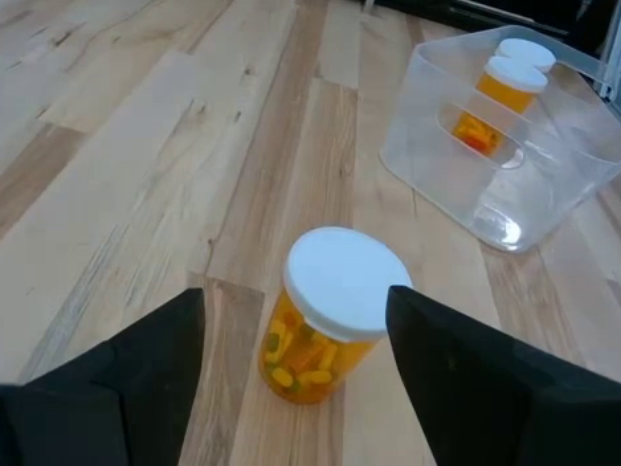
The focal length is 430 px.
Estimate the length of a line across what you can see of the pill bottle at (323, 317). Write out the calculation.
Real span ≈ 7.8 cm
Edges: (283, 397), (366, 236)
Span in pixels = √((366 − 283)² + (397 − 236)²) = 181 px
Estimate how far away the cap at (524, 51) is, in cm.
33.2
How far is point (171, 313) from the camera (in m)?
0.090
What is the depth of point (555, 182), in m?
0.245
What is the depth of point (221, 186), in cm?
27.5
